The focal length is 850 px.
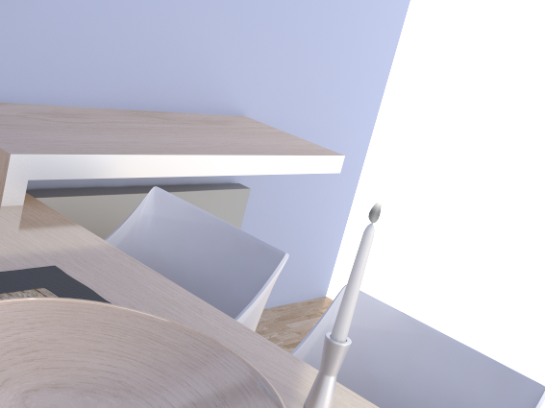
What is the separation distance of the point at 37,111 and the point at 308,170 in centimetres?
87

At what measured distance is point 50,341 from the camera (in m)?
1.23

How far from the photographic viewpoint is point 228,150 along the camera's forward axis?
2457 millimetres

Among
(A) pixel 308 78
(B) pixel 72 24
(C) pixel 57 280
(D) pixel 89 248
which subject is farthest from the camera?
(A) pixel 308 78

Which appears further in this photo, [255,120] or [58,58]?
[255,120]

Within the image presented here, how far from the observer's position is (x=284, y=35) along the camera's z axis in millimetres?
3110

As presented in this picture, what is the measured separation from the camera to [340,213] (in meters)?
3.85

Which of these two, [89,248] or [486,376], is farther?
[89,248]

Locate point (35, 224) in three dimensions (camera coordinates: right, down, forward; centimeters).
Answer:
(-51, 4, 182)

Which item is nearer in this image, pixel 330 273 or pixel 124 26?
pixel 124 26

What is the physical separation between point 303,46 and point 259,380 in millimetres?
2184

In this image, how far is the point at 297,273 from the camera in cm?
375

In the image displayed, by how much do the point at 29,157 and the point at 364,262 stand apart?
0.92 metres

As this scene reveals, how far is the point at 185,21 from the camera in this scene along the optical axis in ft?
8.92

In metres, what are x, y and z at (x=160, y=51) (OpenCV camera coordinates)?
(-0.36, -0.49, 2.68)

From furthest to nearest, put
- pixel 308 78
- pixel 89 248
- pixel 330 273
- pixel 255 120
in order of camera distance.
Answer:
pixel 330 273, pixel 308 78, pixel 255 120, pixel 89 248

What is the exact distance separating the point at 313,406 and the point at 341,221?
8.43 ft

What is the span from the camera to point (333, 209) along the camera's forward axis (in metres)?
3.79

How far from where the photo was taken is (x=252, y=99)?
3107 millimetres

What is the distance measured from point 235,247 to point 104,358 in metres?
0.76

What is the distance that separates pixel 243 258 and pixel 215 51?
1.14 metres

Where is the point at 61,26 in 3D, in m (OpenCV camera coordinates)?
(-0.60, -0.50, 2.36)

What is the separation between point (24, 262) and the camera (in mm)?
1601
